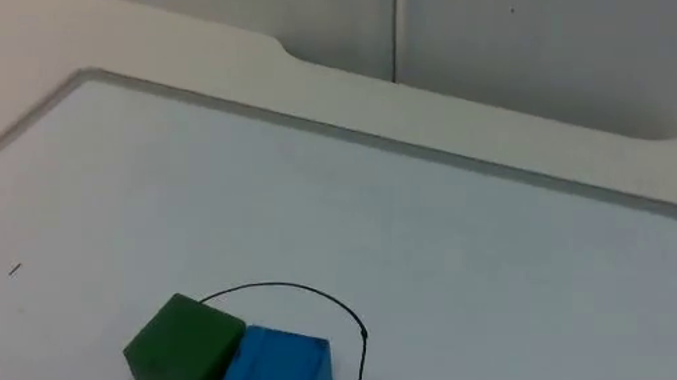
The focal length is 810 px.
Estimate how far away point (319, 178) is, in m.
0.635
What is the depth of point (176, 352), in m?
0.448
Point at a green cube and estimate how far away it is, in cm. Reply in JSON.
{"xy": [180, 355], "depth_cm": 44.7}
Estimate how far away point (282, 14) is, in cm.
78.7
